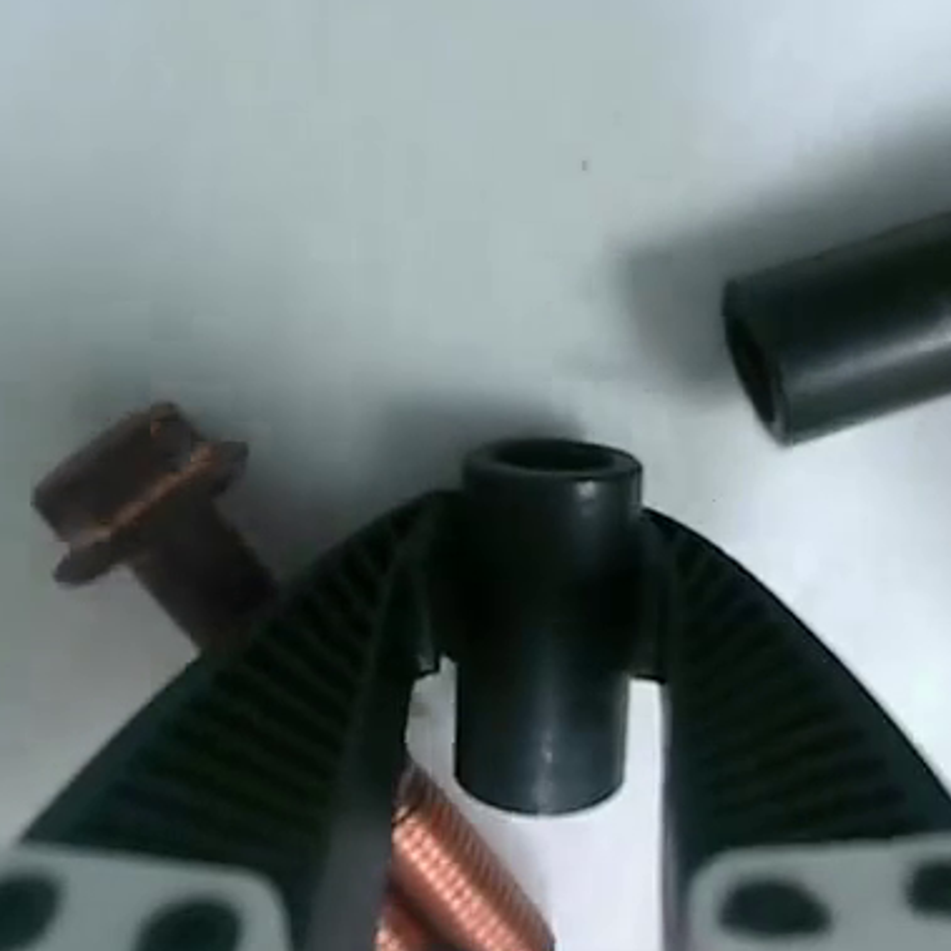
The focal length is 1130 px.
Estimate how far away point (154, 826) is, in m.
0.086
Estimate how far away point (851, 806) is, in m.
0.088
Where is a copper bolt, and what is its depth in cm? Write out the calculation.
Pixel: (447, 871)
Edge pixels: (425, 916), (496, 856)
Apparent size = sqrt((496 - 425)^2 + (916 - 856)^2) = 93 px
True size ≈ 1.2 cm
Depth = focal length * true size / apparent size = 1130 * 1.2 / 93 = 14.6 cm
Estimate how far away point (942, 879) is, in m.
0.078
